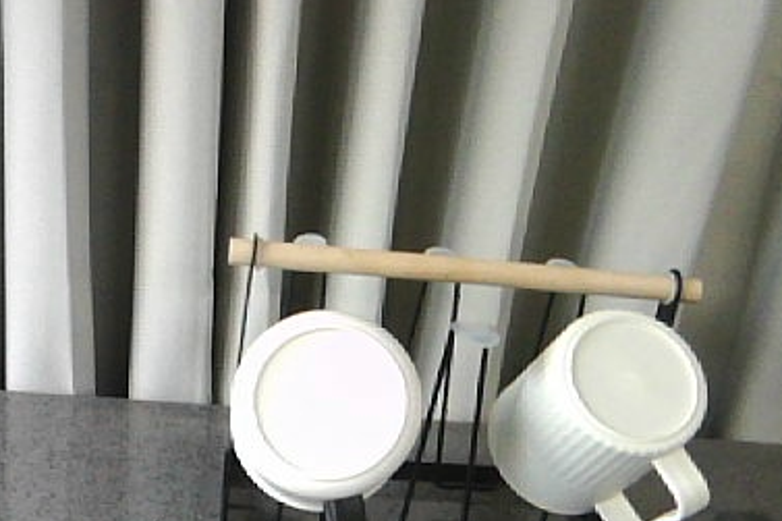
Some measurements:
width of the cup less than 0.22 metres?
Yes

Would the cup have to shift to the right or to the left to be centred horizontally in the shot?
Left

